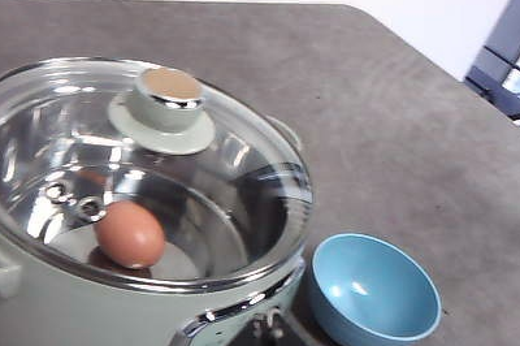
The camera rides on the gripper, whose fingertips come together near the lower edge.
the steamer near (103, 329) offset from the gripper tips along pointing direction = 174 mm.
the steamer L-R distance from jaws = Left by 92 mm.
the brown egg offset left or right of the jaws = Left by 97 mm.
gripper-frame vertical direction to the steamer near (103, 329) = Down.
